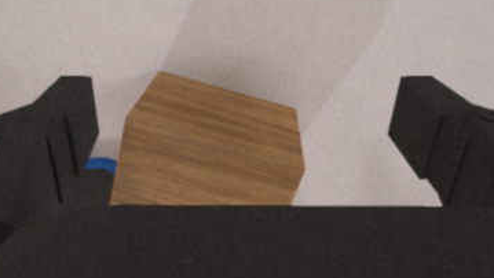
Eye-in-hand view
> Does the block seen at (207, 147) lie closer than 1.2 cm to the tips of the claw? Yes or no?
No
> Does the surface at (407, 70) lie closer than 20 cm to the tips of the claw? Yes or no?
Yes
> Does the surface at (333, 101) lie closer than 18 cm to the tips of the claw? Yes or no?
Yes
